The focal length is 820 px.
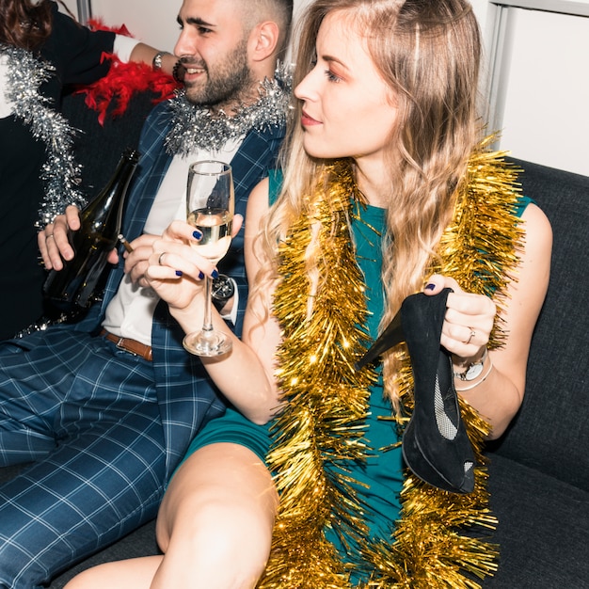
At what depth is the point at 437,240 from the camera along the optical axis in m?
1.40

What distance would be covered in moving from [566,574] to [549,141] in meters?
0.95

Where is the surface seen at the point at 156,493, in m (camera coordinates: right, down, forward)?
(-0.26, 0.37, 1.54)

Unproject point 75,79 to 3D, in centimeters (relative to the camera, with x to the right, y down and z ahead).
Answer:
(-57, -57, 216)

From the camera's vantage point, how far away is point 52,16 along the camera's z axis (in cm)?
206

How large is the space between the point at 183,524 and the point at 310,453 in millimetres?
282

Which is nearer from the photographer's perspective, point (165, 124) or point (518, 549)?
point (518, 549)

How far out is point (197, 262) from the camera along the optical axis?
1220 millimetres

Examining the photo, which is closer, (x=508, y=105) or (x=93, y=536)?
(x=93, y=536)

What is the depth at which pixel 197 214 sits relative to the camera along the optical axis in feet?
3.95

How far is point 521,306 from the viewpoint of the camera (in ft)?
4.57

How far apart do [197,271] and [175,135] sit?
0.73 meters

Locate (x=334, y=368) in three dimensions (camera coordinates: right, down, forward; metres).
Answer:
(0.07, 0.13, 1.40)

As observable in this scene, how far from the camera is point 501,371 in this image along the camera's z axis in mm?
1417

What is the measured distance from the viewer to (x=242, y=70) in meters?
1.87

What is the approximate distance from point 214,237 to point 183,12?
878 mm

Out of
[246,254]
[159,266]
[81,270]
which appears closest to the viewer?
[159,266]

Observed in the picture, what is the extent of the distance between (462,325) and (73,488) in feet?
2.50

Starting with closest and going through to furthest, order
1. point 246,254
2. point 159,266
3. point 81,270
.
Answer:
1. point 159,266
2. point 246,254
3. point 81,270

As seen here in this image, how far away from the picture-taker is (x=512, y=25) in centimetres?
185

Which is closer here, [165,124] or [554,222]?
[554,222]

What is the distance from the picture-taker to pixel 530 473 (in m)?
1.64

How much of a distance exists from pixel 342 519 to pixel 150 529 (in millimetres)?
392
